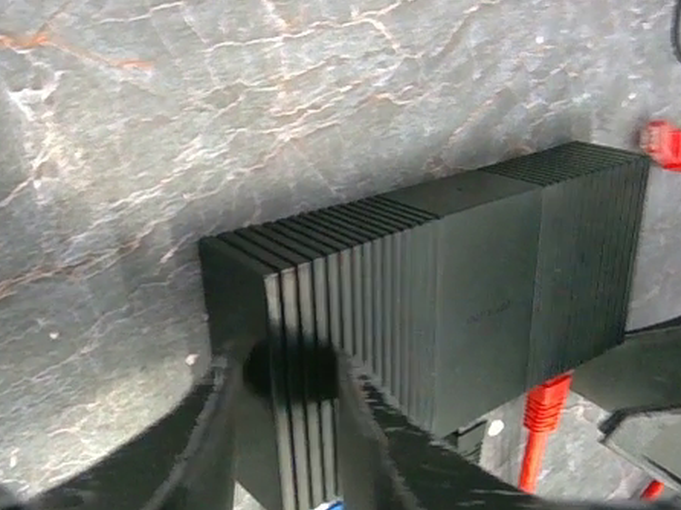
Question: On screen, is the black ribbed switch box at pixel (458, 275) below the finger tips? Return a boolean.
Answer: False.

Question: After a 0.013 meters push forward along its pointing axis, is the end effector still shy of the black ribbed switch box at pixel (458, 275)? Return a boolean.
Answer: True

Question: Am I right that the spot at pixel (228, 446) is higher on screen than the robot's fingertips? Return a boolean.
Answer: False.

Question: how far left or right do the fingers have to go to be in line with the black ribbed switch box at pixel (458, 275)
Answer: From here, 0.043 meters right.

